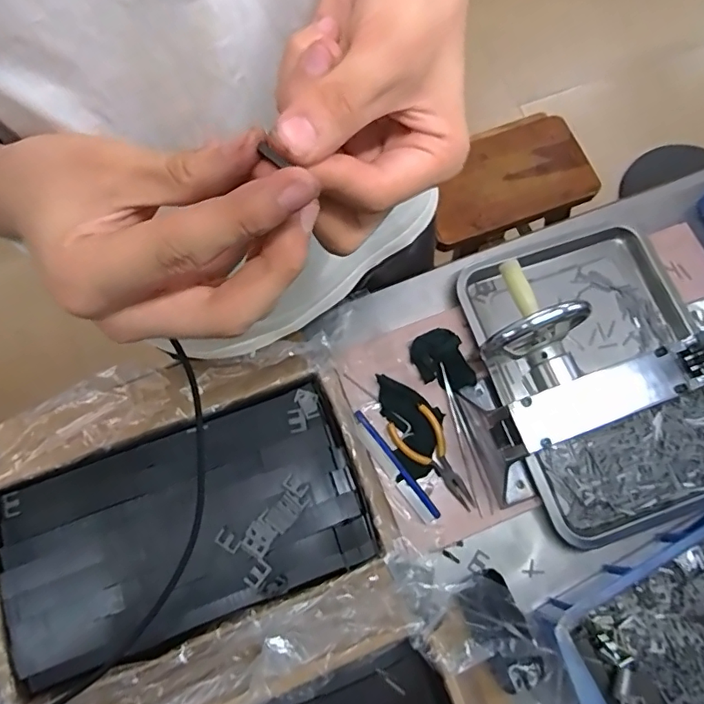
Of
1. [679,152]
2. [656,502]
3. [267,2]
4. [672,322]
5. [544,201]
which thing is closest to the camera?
[267,2]

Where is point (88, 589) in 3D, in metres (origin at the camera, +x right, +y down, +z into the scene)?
(-0.258, 0.232, 0.508)

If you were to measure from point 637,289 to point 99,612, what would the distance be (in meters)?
0.70

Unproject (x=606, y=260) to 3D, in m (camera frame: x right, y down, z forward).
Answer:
(0.326, -0.117, 0.662)

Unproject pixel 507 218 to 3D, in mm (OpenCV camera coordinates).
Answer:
(271, -233, 905)

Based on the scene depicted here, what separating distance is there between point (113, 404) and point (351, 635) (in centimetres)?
35.6

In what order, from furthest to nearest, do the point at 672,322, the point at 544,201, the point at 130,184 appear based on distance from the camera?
the point at 544,201, the point at 672,322, the point at 130,184

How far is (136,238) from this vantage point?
17.5 cm

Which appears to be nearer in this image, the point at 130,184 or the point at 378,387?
the point at 130,184

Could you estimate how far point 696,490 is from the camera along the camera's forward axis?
568mm

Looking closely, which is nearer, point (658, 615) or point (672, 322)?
point (658, 615)

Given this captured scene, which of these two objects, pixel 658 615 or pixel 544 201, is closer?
pixel 658 615

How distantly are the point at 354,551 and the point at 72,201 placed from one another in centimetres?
43.0

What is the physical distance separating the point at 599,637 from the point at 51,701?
1.683ft

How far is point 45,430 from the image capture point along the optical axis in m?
0.56

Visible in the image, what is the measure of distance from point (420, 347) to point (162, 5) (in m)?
0.45

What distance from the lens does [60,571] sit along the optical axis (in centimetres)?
51.2

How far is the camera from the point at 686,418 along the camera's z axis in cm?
59.5

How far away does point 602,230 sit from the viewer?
674 mm

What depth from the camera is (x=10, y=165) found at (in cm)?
21.8

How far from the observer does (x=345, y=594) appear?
50.1 centimetres

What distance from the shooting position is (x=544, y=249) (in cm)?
67.9

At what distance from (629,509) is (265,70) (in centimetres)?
55.5
